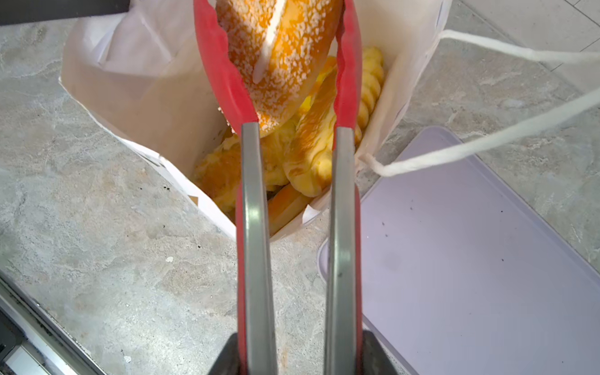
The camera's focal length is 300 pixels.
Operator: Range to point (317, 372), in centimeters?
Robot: Around 37.2 centimeters.
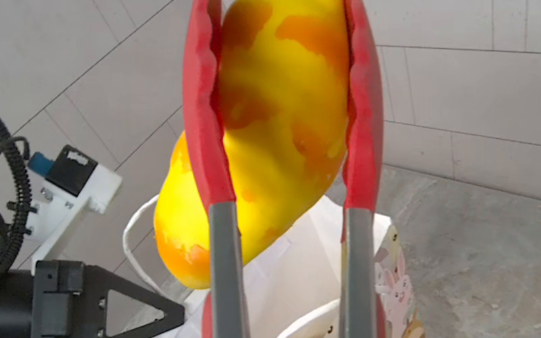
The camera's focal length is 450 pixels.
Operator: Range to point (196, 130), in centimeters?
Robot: Around 12.0 centimeters.
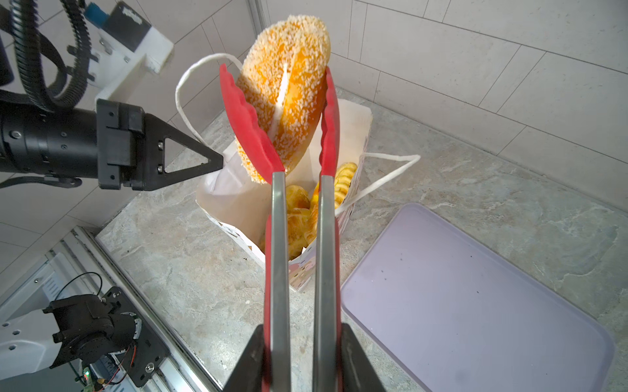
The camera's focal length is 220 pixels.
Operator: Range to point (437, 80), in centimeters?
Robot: Around 49.6 centimeters.
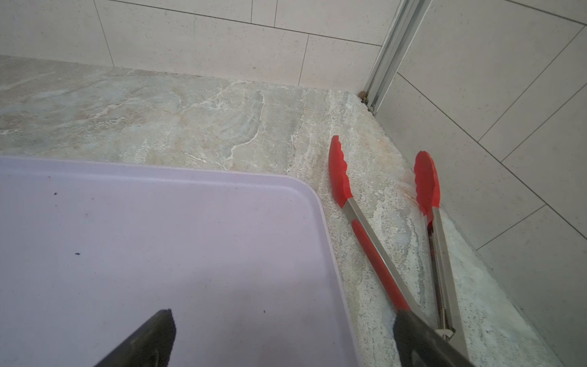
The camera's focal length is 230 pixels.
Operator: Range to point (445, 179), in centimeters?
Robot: Around 34.7 centimeters.
